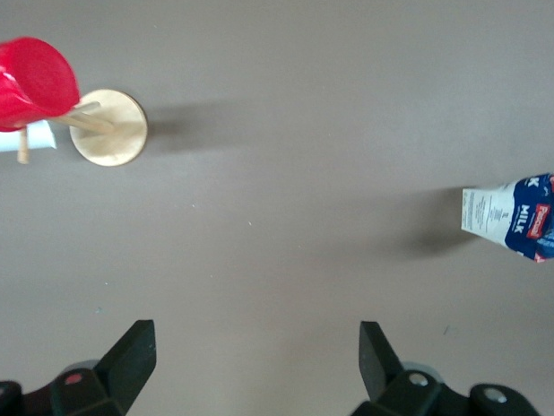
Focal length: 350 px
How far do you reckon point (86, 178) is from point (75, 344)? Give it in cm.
Estimated: 30.1 centimeters.
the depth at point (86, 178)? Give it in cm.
About 59.2 centimeters.
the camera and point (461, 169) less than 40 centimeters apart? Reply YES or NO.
NO
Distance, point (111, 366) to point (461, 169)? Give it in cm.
Close to 62.1 centimeters.
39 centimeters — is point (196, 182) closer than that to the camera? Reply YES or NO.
NO
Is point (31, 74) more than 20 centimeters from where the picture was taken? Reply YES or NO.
YES
